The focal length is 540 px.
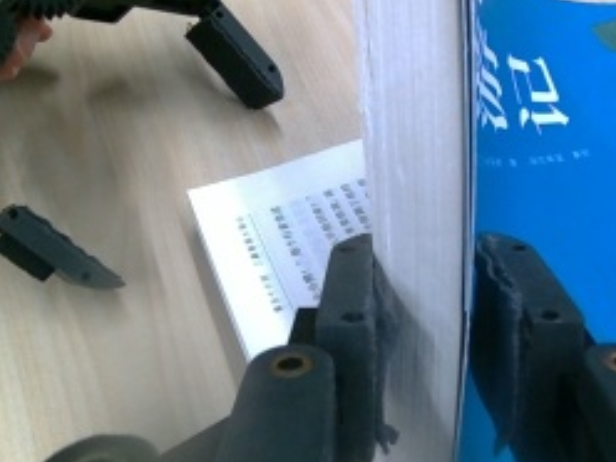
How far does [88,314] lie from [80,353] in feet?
0.047

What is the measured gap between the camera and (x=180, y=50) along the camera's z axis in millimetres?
259

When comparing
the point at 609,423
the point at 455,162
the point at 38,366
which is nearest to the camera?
the point at 609,423

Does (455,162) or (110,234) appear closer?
(455,162)

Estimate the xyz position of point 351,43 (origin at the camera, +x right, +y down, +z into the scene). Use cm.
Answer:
(2.1, -8.9, 25.7)

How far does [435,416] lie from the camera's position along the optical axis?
0.293 feet

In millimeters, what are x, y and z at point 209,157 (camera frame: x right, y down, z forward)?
(-39, -30, 228)

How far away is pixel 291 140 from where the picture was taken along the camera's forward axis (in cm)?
23.1

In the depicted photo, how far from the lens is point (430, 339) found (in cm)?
8.8

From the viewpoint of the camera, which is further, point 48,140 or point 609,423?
point 48,140

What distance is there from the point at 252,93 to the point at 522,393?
0.595 ft

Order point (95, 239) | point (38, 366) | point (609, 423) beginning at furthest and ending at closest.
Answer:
1. point (95, 239)
2. point (38, 366)
3. point (609, 423)

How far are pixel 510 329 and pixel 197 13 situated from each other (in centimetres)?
18.4

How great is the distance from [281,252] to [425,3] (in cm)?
13.6

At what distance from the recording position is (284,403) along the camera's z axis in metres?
0.061

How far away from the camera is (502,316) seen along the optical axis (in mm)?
81

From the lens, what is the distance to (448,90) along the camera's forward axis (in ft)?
0.263

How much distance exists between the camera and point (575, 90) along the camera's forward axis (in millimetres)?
233

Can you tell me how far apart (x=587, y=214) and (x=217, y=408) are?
0.155m

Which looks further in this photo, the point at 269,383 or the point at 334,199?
the point at 334,199

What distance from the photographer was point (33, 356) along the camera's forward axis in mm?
192

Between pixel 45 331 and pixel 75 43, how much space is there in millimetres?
139

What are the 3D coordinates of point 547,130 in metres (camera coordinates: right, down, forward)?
(0.103, -0.044, 0.222)
